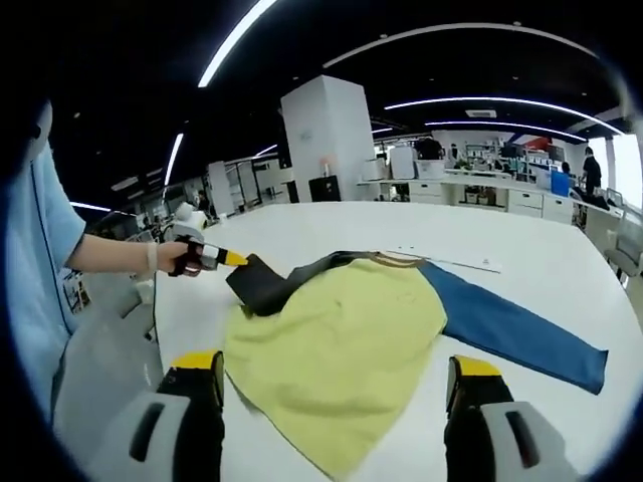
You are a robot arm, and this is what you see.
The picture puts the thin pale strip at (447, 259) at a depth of forty-four centimetres.
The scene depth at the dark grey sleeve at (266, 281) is thirty-nine centimetres.
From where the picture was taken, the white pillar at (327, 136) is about two hundred seventy-three centimetres away.
